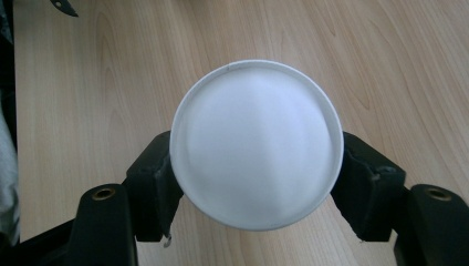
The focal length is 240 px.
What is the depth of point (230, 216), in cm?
7.4
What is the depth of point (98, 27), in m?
0.322
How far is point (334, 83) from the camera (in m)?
0.276
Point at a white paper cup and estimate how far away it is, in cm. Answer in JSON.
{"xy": [256, 145], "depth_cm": 7.8}
